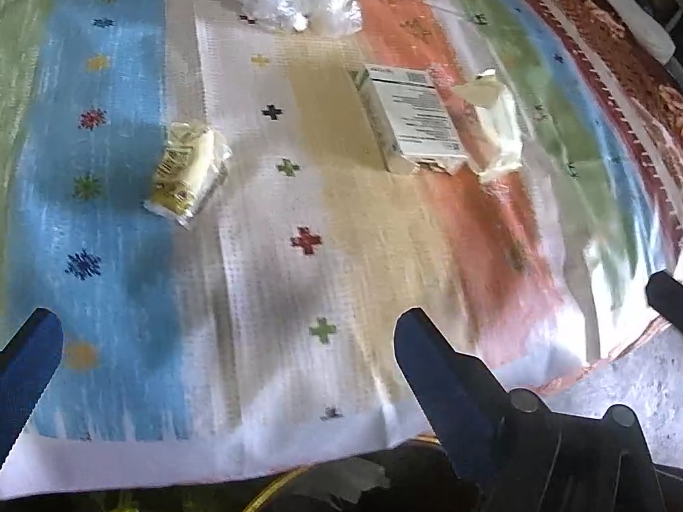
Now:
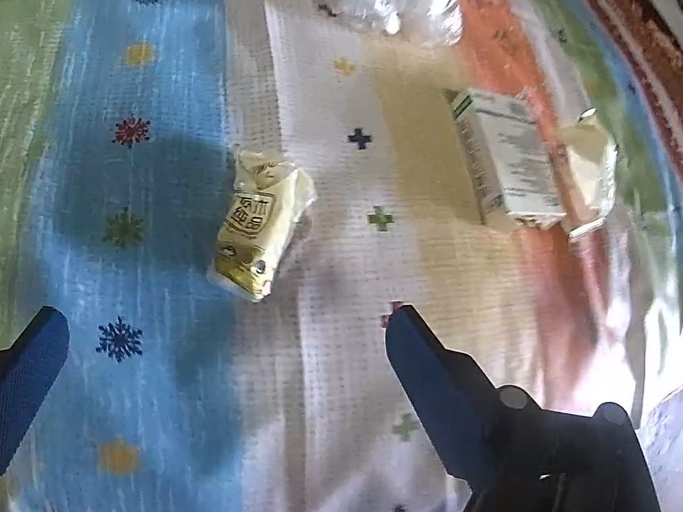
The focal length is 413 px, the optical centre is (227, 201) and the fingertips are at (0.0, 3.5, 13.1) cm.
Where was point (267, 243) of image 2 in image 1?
[187, 179]
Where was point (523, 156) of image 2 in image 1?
[420, 112]
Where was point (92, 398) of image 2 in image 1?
[61, 307]
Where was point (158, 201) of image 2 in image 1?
[113, 166]
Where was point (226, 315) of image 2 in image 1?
[165, 242]
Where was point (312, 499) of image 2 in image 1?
[246, 394]
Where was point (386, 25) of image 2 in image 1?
[293, 23]
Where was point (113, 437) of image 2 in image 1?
[77, 338]
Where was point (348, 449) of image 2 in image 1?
[271, 347]
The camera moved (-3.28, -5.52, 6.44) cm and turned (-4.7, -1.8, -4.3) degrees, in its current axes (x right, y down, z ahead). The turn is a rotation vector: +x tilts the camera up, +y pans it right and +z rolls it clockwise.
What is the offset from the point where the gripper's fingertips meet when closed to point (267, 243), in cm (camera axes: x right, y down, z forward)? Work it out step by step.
In image 1: (187, 179)
Lens distortion: small
With the camera's turn undone = (187, 179) rotated by (4.7, 1.8, 4.3) degrees = (203, 142)
Shift in y = 142 - 243 = -101 px
Pixels from centre = 142 - 201 = -59 px
Depth = (focal length · move down - pixels from centre · move ahead) / shift = (413 · (-5.52) - (-59) · 6.44) / (-101) = (-2279.76 - (-379.96)) / (-101) = -1899.8 / (-101) = 18.8 cm
Right of the camera = (x - centre x) · depth / focal length = (267 - 227) · 18.8 / 413 = 1.8 cm
Down from the camera = (y - centre y) · depth / focal length = (243 - 201) · 18.8 / 413 = 1.9 cm
From the fingertips = (right, down, depth) - fingertips = (1.8, 1.9, 18.8) - (0.0, 3.5, 13.1) = (1.8, -1.6, 5.7) cm
Between the fingers? no
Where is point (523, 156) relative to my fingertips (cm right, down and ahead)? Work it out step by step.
In image 1: (420, 112)
Lens distortion: too large to triangulate
Estimated depth ≈ 23.5 cm
Right of the camera ≈ 20.8 cm
Down from the camera ≈ -3.2 cm
From the fingertips = (right, down, depth) - fingertips = (20.8, -3.2, 23.5) - (0.0, 3.5, 13.1) = (20.8, -6.7, 10.4) cm
Between the fingers? no
